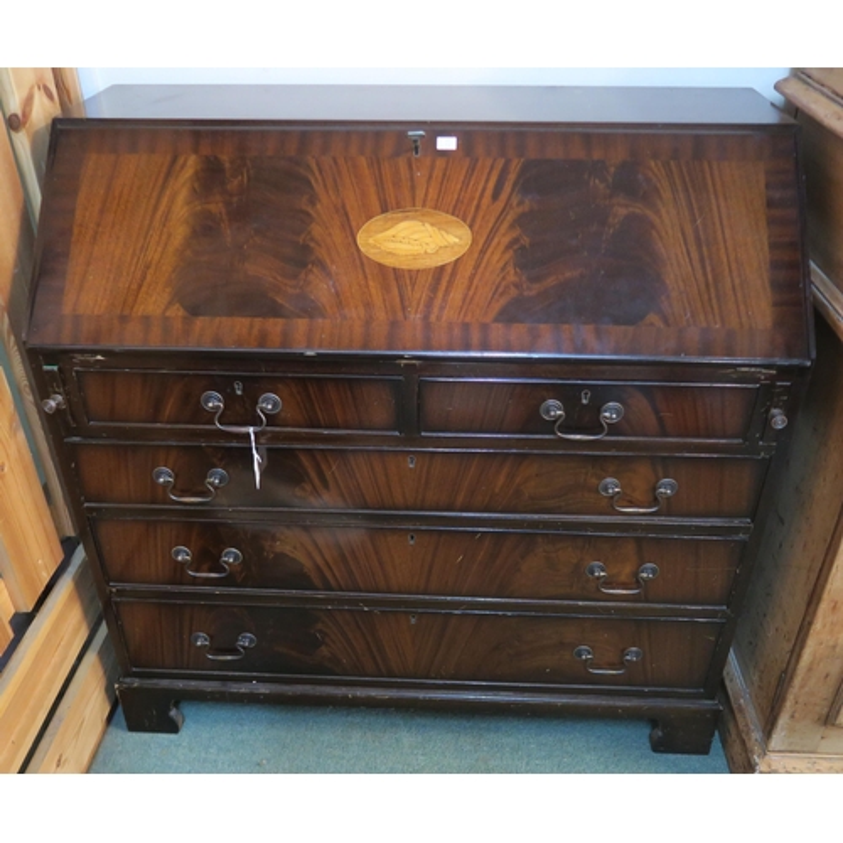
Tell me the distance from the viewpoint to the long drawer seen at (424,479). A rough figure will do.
5 feet
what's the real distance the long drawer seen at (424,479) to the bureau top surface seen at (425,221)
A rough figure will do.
1 foot
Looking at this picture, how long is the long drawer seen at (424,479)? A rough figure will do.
3 feet
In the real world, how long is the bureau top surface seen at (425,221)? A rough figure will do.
3 feet
